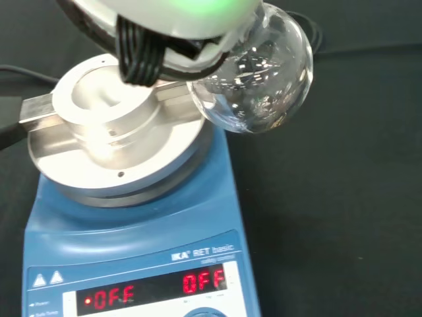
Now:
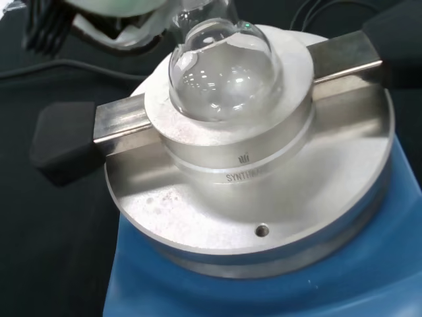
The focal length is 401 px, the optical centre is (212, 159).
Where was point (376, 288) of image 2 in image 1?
[190, 208]
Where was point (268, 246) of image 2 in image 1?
[124, 182]
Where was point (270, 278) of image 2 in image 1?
[132, 206]
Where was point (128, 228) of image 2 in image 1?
[46, 182]
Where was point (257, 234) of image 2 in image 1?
[118, 175]
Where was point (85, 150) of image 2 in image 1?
[13, 127]
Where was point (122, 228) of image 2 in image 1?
[42, 183]
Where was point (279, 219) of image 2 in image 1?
[132, 168]
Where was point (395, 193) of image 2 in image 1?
[213, 158]
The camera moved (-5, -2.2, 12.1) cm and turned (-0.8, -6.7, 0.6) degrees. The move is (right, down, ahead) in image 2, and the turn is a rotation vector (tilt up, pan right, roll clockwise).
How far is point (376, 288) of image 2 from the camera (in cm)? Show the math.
Match in image 1: (190, 208)
Lens distortion: small
With the camera's turn undone = (190, 208) rotated by (0.8, 6.7, -0.6) degrees = (237, 202)
Shift in x = 237 - 376 = -139 px
Pixels from centre = 237 - 212 = 25 px
Depth = (focal length * move right - pixels from centre * move ahead) / shift = (401 * (-5) - 25 * 12.1) / (-139) = (-2005 - 302.5) / (-139) = -2307.5 / (-139) = 16.6 cm
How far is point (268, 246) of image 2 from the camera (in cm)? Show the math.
Match in image 1: (124, 182)
Lens distortion: small
With the camera's turn undone = (124, 182) rotated by (0.8, 6.7, -0.6) degrees = (172, 177)
Shift in x = 172 - 268 = -96 px
Pixels from centre = 172 - 212 = -40 px
Depth = (focal length * move right - pixels from centre * move ahead) / shift = (401 * (-5) - (-40) * 12.1) / (-96) = (-2005 - (-484)) / (-96) = -1521 / (-96) = 15.8 cm
